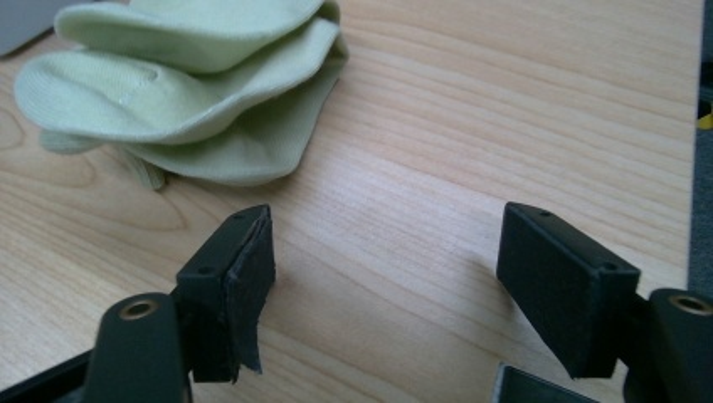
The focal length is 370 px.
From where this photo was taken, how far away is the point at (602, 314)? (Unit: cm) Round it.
Approximately 6 centimeters.
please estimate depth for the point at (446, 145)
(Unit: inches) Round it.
The point at (446, 145) sits about 5 inches away.
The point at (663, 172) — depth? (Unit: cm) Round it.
I'd say 13 centimeters.
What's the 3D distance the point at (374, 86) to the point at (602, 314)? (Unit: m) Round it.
I get 0.11 meters.
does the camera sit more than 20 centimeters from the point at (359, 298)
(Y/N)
N
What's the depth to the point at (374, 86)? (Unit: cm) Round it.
Estimated at 15 centimeters.
